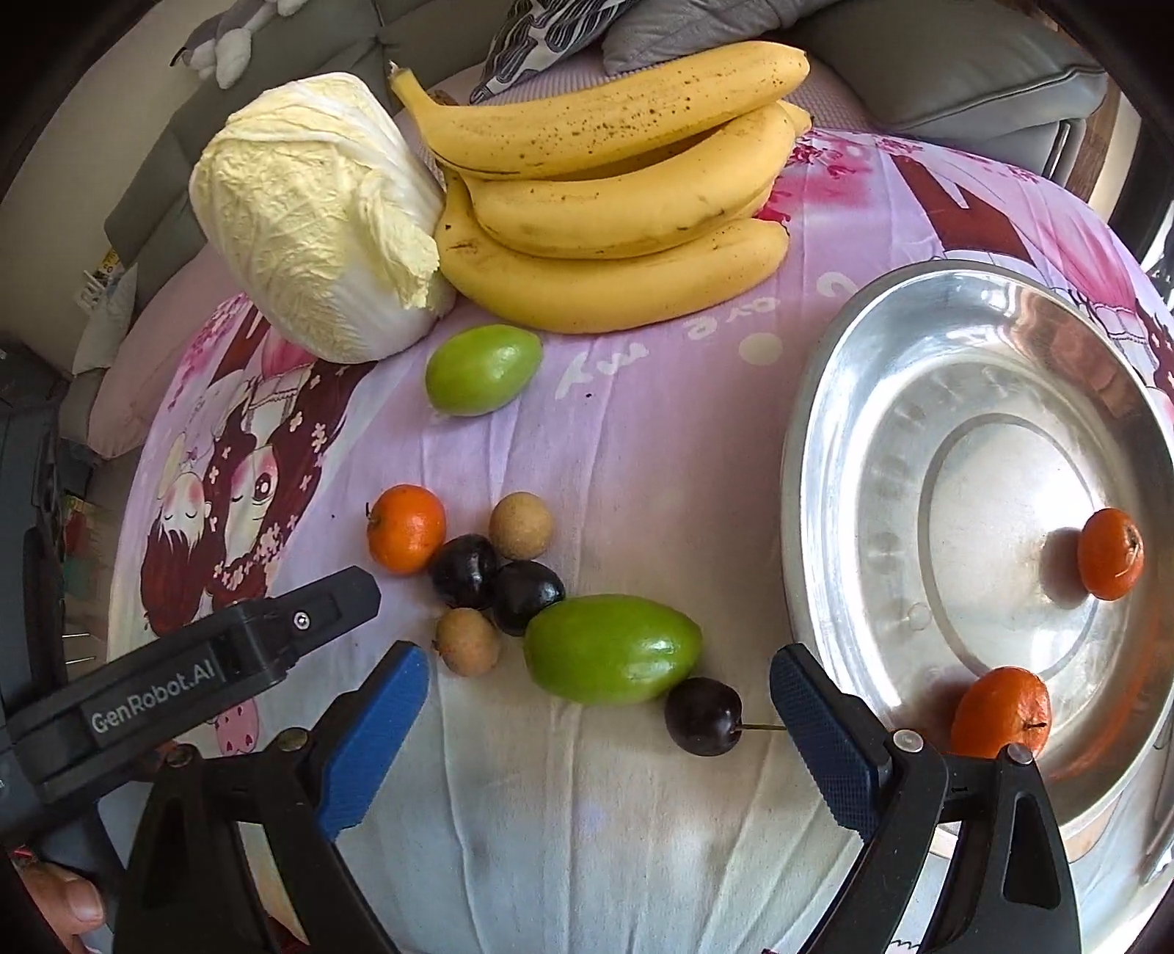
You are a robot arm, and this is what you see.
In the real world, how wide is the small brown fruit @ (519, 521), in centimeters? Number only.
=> 2.4
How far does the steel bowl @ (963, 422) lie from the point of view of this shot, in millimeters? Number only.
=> 139
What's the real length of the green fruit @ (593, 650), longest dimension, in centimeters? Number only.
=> 5.6
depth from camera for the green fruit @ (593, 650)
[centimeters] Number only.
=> 13.2
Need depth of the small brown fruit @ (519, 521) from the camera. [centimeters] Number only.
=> 16.3
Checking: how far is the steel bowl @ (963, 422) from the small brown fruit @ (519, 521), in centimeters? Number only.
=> 18.8
